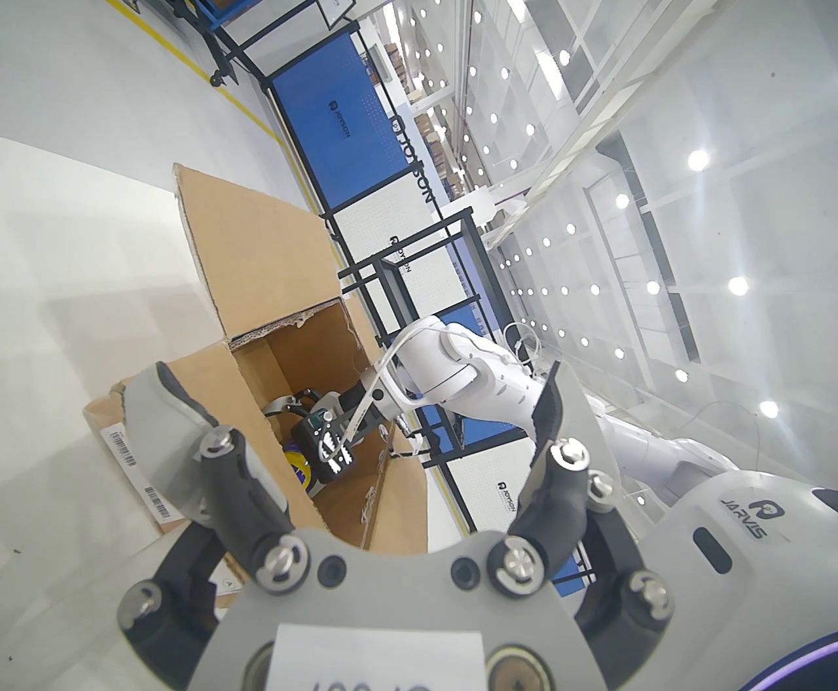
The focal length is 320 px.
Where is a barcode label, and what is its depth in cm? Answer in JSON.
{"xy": [114, 435], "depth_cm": 24.9}
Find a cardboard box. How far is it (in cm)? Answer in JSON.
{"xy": [263, 255], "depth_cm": 27.7}
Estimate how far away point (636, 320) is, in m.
4.917
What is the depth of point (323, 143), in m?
3.143
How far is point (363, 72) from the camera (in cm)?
294.2
